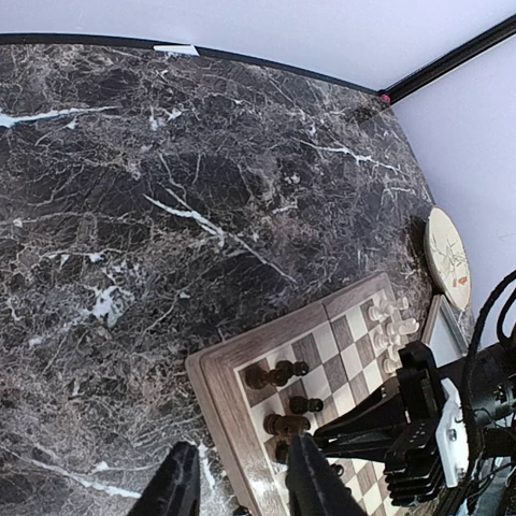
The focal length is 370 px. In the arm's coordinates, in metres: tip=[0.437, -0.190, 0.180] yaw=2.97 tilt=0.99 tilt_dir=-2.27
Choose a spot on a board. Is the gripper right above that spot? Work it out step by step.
Board: at (329, 333)
Where the gripper would land: (92, 419)
Gap right in the picture: about 0.206 m
Gap up in the picture: about 0.075 m
Picture right, in the arm's axes = (cos(yaw), sin(yaw)) = (cos(2.97), sin(2.97)) = (-0.985, 0.171)
Picture up, in the arm's axes = (-sin(yaw), cos(yaw)) = (-0.171, -0.985)
Move = gap right * picture right + gap up * picture up = 0.206 * (-0.985, 0.171) + 0.075 * (-0.171, -0.985) = (-0.216, -0.039) m
Target = tip + move = (0.437, -0.190) + (-0.216, -0.039) = (0.221, -0.229) m
Length of the move = sqrt((-0.216)^2 + (-0.039)^2) = 0.219 m
Lined up (within 0.02 m)? 0.219 >= 0.02, so no
